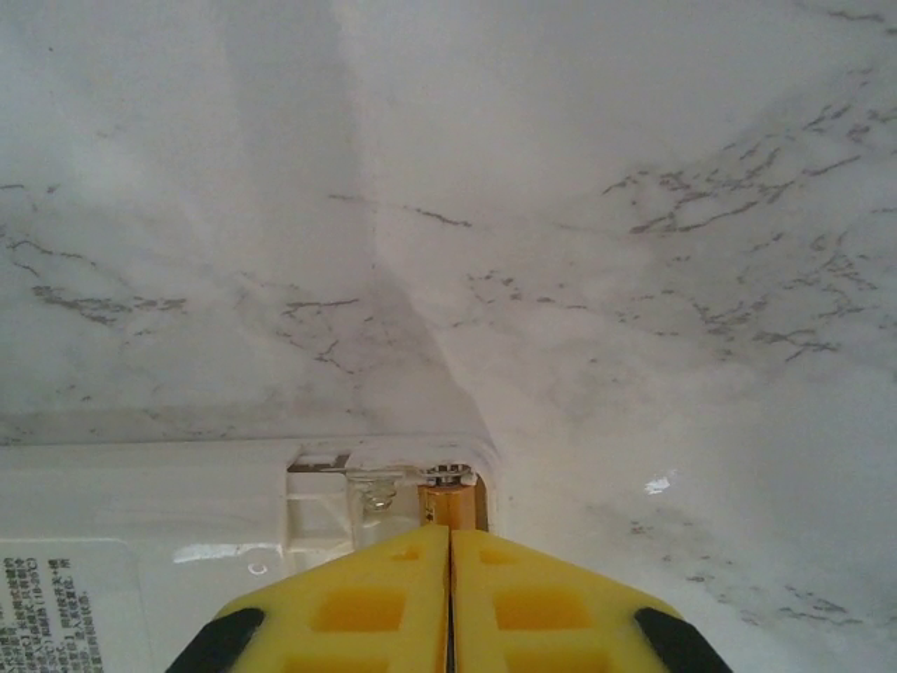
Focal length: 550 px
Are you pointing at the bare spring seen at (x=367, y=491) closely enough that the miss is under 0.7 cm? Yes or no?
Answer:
no
